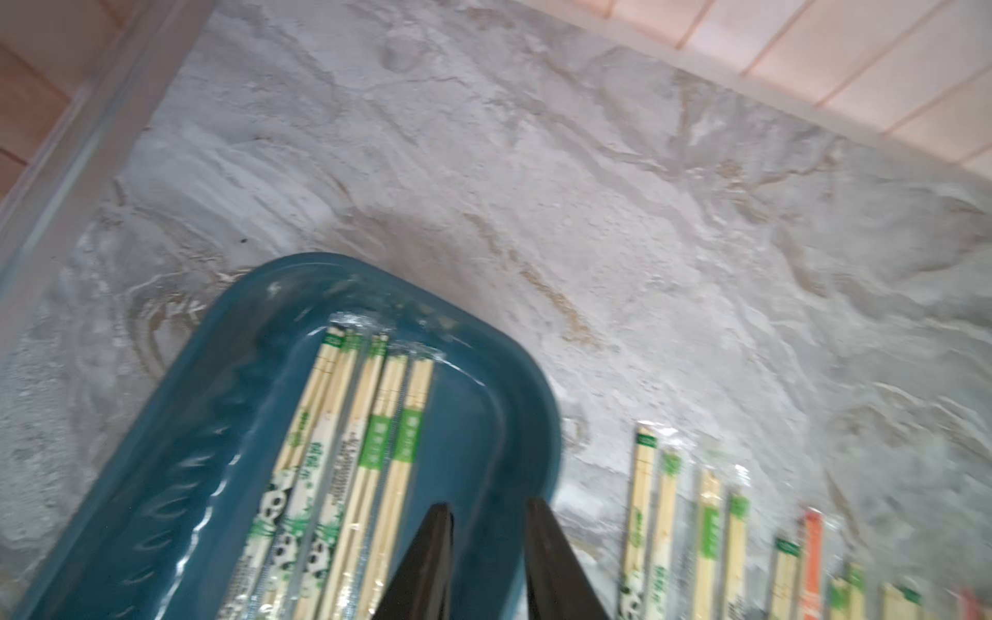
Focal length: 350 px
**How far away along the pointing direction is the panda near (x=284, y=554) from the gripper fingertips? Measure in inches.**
To be level with the panda near (x=284, y=554), the gripper must still advance 2.0 inches.

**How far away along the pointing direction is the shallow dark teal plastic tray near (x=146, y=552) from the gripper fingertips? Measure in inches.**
To be level with the shallow dark teal plastic tray near (x=146, y=552), the gripper must still advance 1.4 inches.

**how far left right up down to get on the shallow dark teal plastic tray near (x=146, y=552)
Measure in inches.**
You point straight at the shallow dark teal plastic tray near (x=146, y=552) after moving 6.3 inches to the left and 3.0 inches down.

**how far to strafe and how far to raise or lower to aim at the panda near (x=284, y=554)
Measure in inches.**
For the TCP to aim directly at the panda near (x=284, y=554), the required in-plane correction is 4.3 inches to the left and 4.0 inches down.

